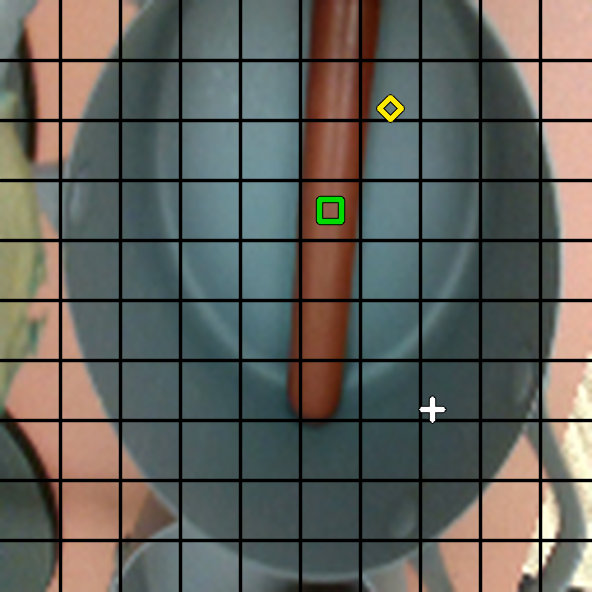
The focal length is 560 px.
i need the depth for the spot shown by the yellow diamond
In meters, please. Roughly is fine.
0.24 m.
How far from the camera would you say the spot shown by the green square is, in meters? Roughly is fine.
0.24 m.
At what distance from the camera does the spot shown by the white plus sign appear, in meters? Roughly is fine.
0.24 m.
